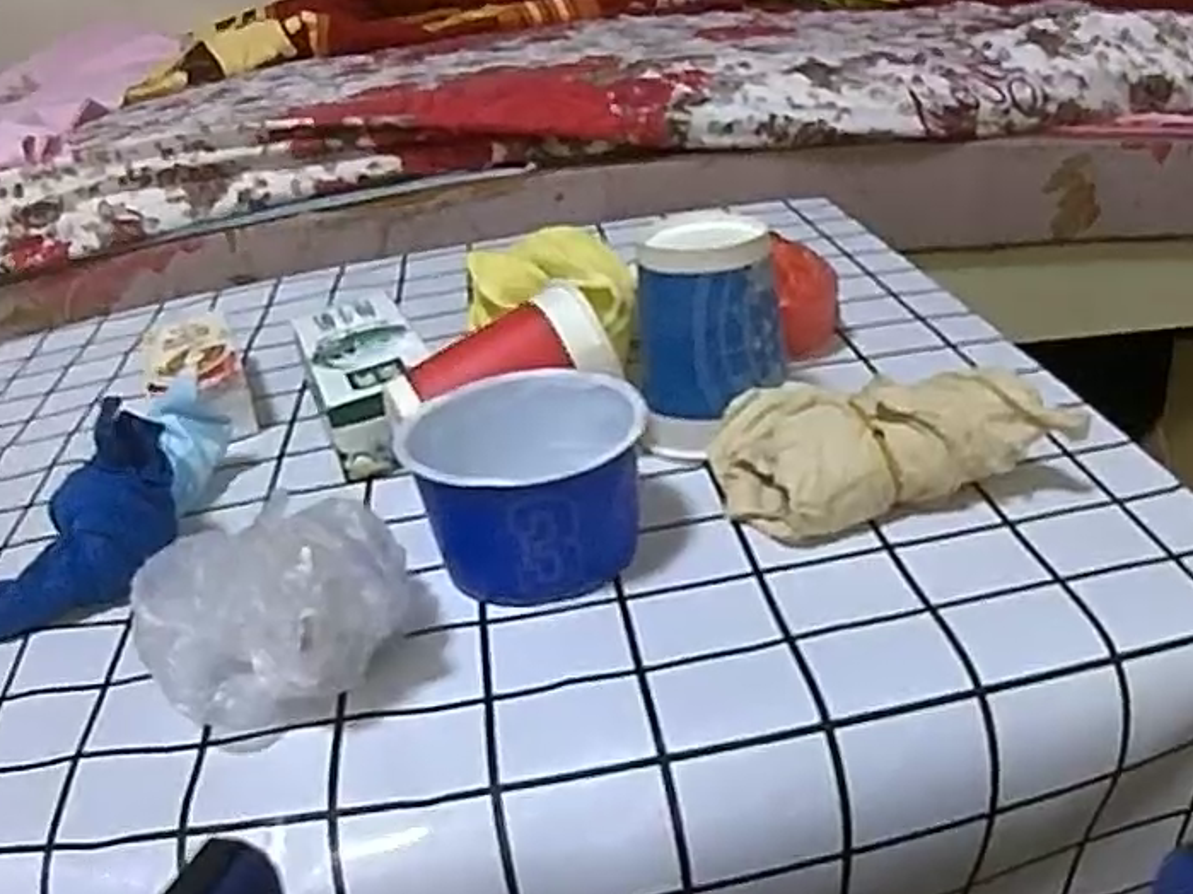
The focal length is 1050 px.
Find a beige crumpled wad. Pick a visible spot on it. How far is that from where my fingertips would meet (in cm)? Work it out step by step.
Where the fingertips would meet: at (707, 814), depth ≈ 13.1 cm
Beige crumpled wad: at (878, 447), depth ≈ 34.8 cm
Forward = object depth - fingertip depth = 34.8 - 13.1 = 21.7 cm
Right of the fingertips ≈ 5.7 cm
Down from the fingertips ≈ -6.6 cm
Straight-line distance = sqrt(forward^2 + right^2 + down^2) = sqrt(21.7^2 + 5.7^2 + (-6.6)^2) = 23.4 cm
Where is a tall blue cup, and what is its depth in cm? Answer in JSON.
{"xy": [710, 336], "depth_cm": 38.5}
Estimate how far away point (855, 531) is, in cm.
35.8
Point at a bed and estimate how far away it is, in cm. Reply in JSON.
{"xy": [570, 115], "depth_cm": 74.2}
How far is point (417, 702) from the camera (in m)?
0.30
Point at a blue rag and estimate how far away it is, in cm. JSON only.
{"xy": [101, 524], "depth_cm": 33.9}
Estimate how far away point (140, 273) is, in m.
0.69
